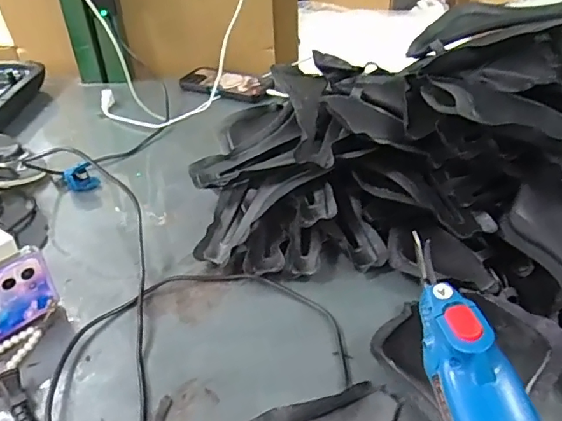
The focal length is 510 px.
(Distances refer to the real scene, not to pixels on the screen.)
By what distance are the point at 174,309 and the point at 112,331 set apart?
0.06 metres

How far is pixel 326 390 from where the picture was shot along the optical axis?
0.43 metres

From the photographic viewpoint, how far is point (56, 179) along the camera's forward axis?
0.71m

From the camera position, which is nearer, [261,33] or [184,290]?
[184,290]

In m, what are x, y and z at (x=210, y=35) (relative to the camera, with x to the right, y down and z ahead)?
(-0.139, -0.345, 1.005)

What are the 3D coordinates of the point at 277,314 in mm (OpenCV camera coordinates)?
(-4, 104, 506)

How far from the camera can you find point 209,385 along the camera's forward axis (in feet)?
1.47

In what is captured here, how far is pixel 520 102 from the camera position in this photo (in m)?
0.46

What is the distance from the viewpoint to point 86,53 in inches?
37.08

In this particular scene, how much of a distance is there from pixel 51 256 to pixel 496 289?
1.862ft

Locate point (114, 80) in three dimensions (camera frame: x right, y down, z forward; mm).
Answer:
(-315, -247, 972)

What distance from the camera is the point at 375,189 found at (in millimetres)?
537

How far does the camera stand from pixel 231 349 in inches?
18.74

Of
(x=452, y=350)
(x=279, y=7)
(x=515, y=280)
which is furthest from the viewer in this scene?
(x=279, y=7)

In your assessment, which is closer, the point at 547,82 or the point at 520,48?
the point at 547,82

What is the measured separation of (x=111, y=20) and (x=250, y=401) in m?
0.67

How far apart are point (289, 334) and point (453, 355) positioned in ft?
0.82

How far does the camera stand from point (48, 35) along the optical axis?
944 millimetres

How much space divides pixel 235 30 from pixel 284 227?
0.54m

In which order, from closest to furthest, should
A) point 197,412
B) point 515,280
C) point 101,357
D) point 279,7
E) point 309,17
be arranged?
point 197,412 < point 101,357 < point 515,280 < point 279,7 < point 309,17

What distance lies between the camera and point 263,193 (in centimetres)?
58.7

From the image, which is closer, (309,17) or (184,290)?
(184,290)

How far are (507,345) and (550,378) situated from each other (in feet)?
0.13
